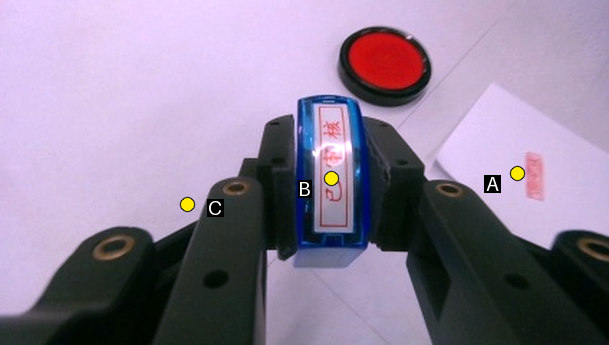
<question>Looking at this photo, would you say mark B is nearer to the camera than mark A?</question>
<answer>yes</answer>
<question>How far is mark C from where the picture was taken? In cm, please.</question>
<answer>approx. 18 cm</answer>
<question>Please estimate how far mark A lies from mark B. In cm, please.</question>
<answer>approx. 17 cm</answer>
